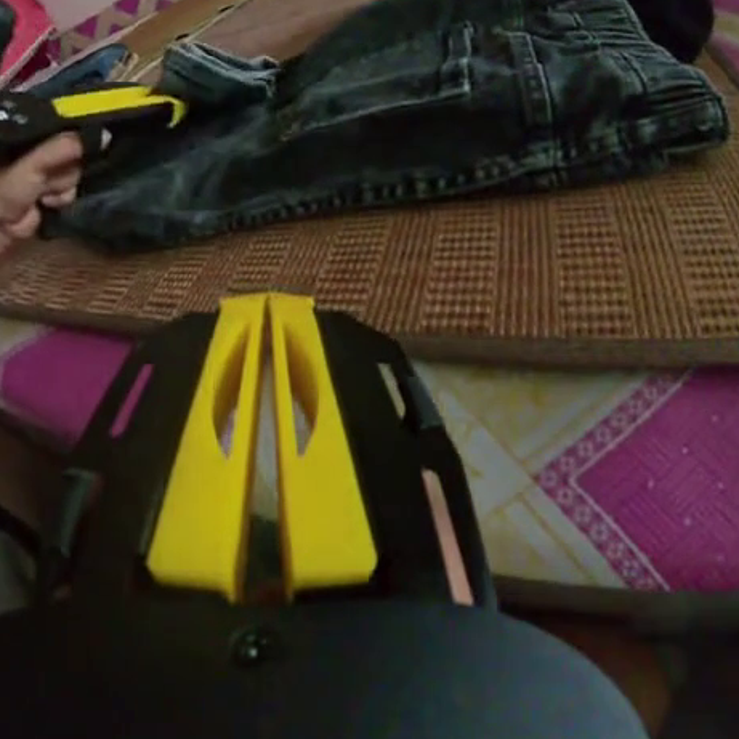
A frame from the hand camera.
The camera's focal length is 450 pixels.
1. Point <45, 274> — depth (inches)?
I'd estimate 13.4 inches.
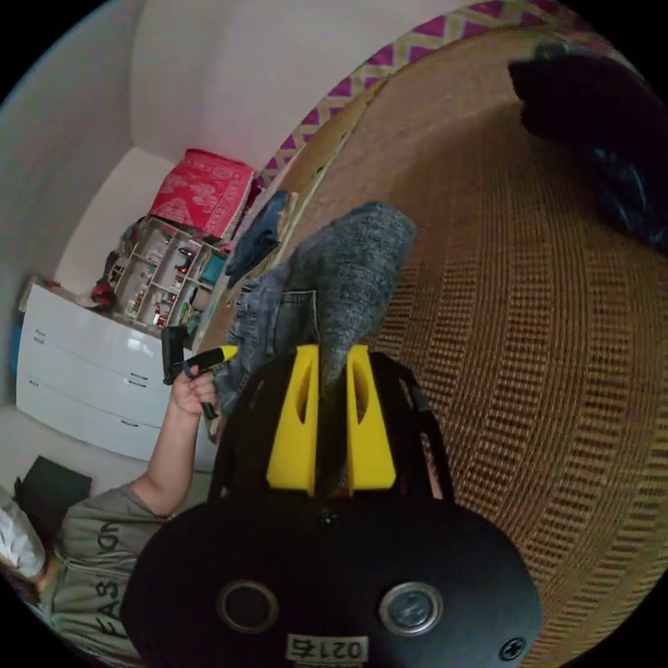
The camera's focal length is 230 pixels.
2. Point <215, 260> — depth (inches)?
I'd estimate 99.5 inches.
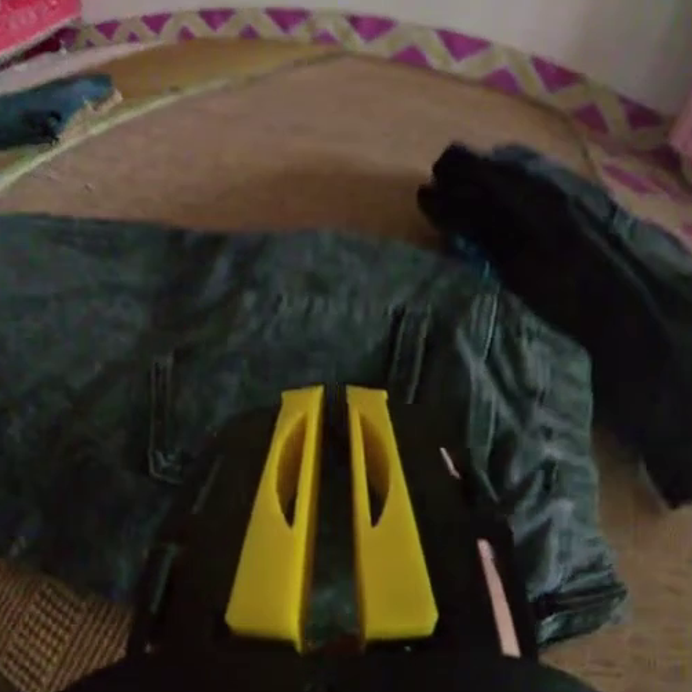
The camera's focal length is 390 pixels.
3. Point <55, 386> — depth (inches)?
I'd estimate 9.7 inches.
